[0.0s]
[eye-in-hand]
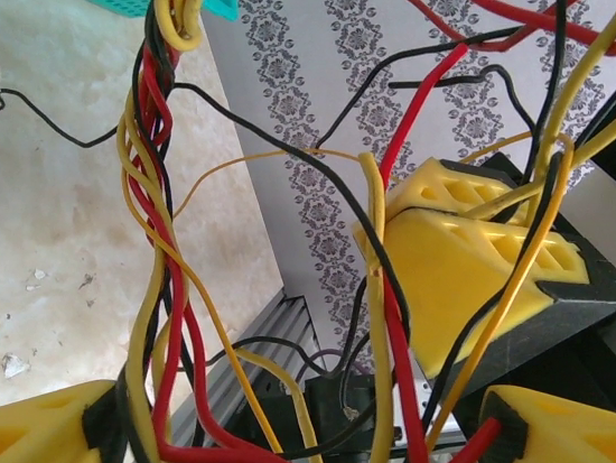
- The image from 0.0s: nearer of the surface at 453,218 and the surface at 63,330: surface at 453,218
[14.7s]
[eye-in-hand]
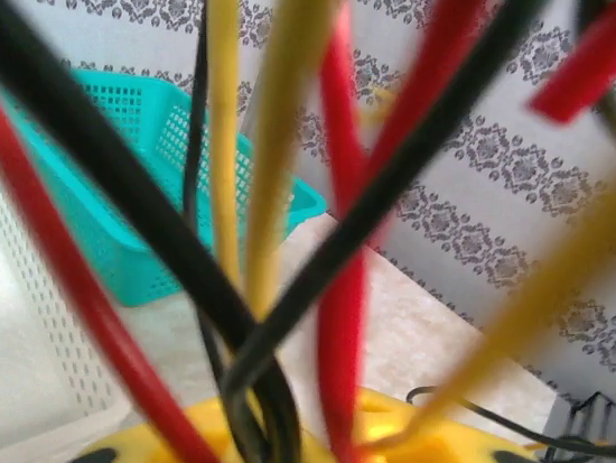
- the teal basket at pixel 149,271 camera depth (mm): 372
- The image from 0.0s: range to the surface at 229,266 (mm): 524
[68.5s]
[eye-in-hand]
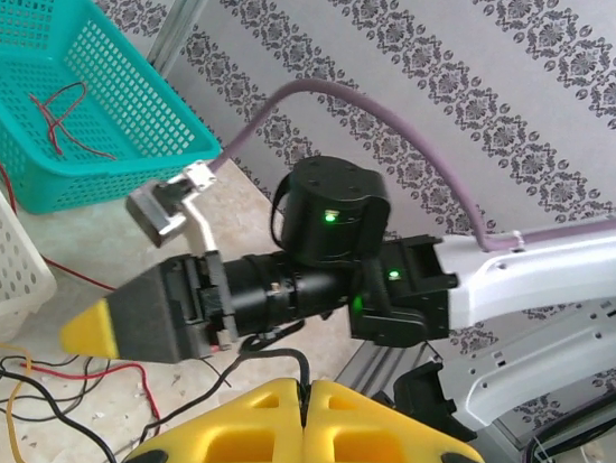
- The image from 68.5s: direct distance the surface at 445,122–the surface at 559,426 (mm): 537
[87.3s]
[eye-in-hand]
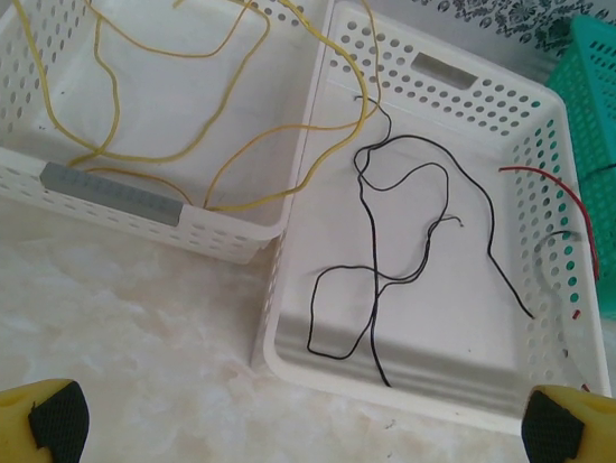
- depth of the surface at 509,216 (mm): 462
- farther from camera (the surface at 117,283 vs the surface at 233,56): surface at 233,56
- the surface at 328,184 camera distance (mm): 407
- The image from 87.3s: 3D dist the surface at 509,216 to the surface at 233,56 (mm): 325
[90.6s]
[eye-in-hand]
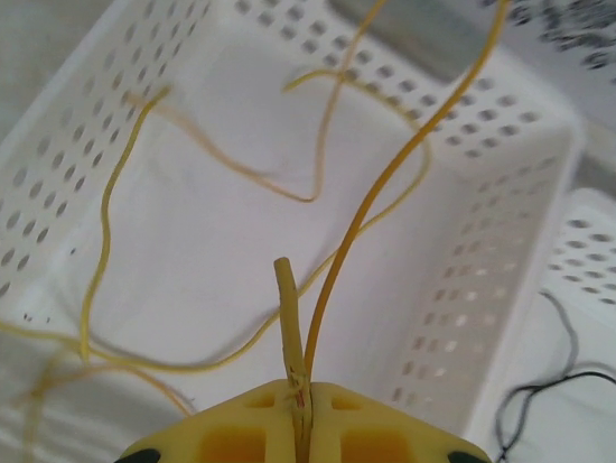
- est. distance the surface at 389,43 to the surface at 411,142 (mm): 66
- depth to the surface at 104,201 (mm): 234
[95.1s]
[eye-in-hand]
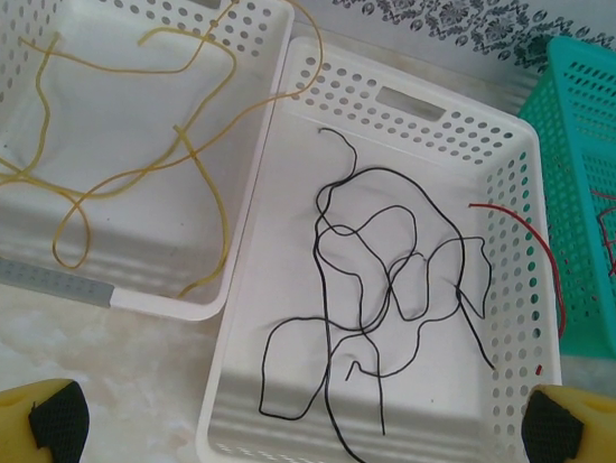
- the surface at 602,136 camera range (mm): 567
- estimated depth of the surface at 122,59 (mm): 409
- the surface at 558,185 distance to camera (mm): 422
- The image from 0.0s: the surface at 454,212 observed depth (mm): 110
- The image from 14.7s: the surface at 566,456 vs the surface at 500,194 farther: surface at 500,194
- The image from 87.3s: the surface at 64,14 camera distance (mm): 351
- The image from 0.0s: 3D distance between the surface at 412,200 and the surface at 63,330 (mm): 256
